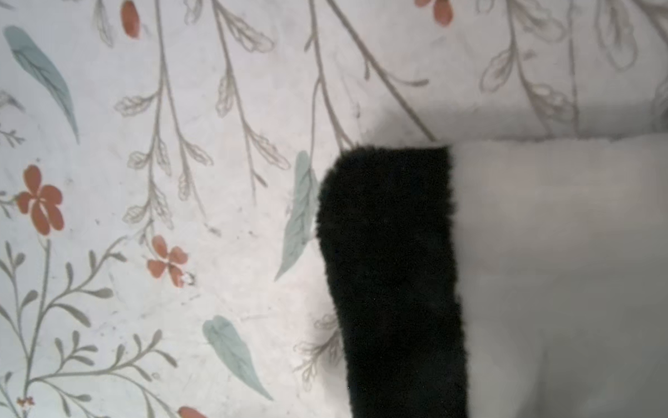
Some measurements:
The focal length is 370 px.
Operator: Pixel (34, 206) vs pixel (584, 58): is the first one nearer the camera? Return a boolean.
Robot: False
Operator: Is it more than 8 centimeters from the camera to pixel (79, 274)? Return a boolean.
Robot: True
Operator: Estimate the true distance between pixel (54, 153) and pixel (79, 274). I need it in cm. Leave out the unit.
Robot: 3.7
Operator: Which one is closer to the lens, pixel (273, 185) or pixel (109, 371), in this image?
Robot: pixel (273, 185)
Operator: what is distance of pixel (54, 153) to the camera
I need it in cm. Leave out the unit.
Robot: 12.7
